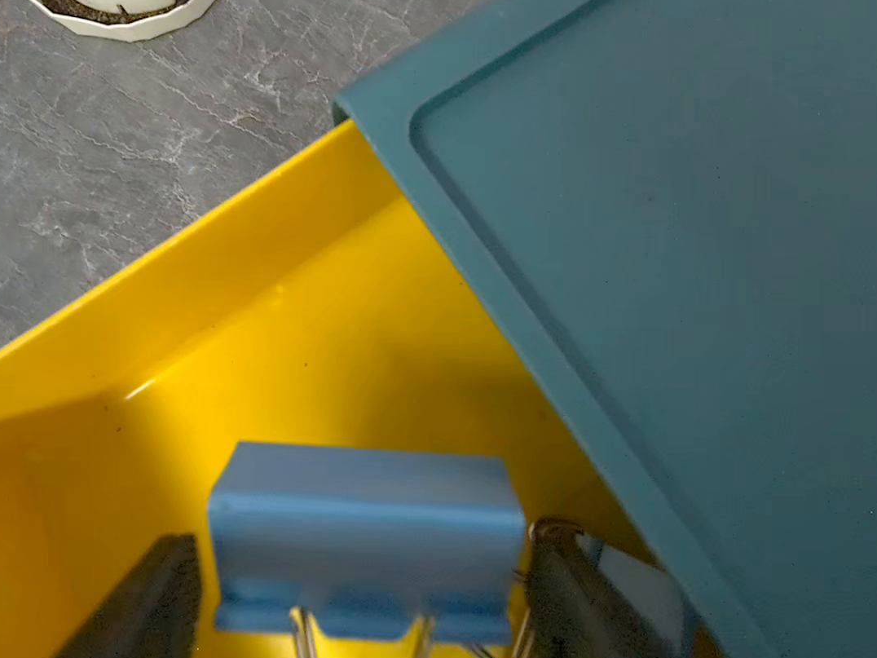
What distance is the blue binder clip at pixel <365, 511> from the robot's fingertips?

15 millimeters

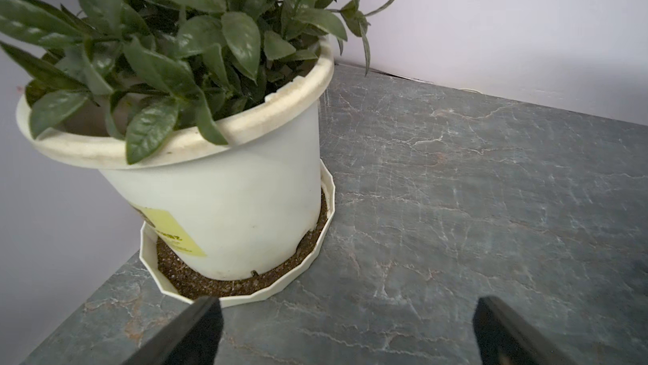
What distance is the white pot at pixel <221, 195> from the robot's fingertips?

86 millimeters

